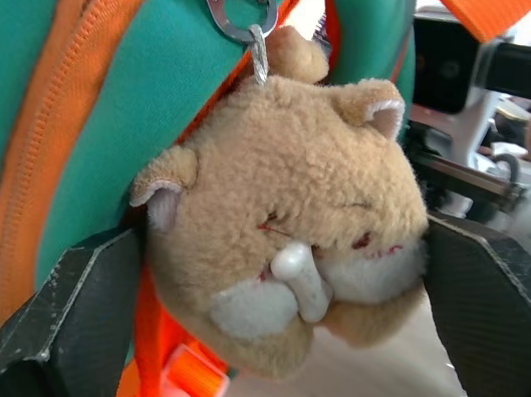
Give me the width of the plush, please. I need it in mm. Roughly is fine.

Approximately 75 millimeters.

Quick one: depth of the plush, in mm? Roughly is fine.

Approximately 87 millimeters.

